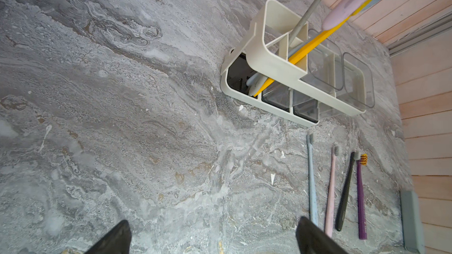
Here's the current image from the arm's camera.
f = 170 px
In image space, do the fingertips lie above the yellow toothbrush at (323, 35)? no
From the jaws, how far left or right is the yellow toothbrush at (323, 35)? right by 0.127 meters
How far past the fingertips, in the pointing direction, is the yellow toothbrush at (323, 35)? 0.156 meters
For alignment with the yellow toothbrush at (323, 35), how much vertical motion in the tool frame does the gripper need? up by 0.092 meters
